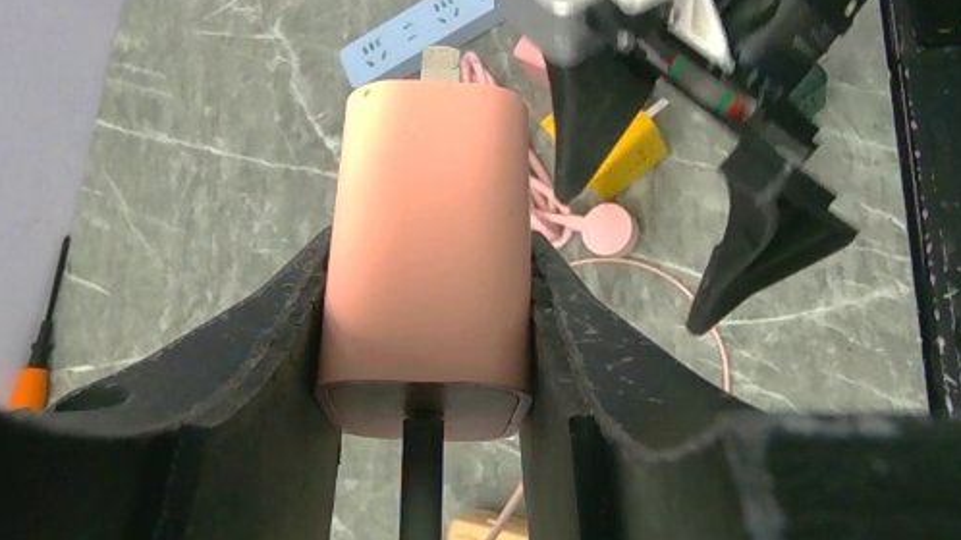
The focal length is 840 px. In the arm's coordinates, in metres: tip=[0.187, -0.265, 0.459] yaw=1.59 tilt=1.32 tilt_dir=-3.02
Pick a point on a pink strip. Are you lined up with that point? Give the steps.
Pink strip: at (425, 259)
Going straight down, the gripper lands at: (438, 245)
Error right in the picture ≈ 0.015 m
Error up in the picture ≈ -0.014 m
Picture right, in the arm's axes = (cos(yaw), sin(yaw)) = (cos(1.59), sin(1.59)) = (-0.019, 1.000)
Picture up, in the arm's axes = (-sin(yaw), cos(yaw)) = (-1.000, -0.019)
Move = error right · picture right + error up · picture up = 0.015 · (-0.019, 1.000) + (-0.014) · (-1.000, -0.019) = (0.014, 0.015) m
Goal = tip + move = (0.187, -0.265) + (0.014, 0.015) = (0.201, -0.250) m
Length of the move = √(0.014² + 0.015²) = 0.021 m
Lined up (within 0.02 m)? 0.021 ≥ 0.02, so no
